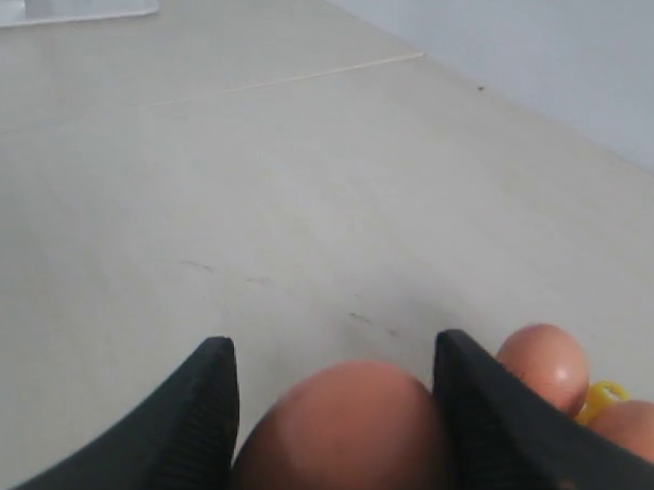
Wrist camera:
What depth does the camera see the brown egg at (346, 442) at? In camera coordinates, the brown egg at (346, 442) has a depth of 9.6 cm.
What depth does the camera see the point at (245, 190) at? In camera coordinates, the point at (245, 190) has a depth of 45.4 cm.
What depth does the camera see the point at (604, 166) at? In camera coordinates, the point at (604, 166) has a depth of 51.8 cm.
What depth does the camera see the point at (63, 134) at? In camera coordinates, the point at (63, 134) has a depth of 50.7 cm.
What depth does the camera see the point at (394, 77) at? In camera coordinates, the point at (394, 77) has a depth of 66.0 cm.
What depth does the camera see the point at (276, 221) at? In camera coordinates, the point at (276, 221) has a depth of 42.4 cm.
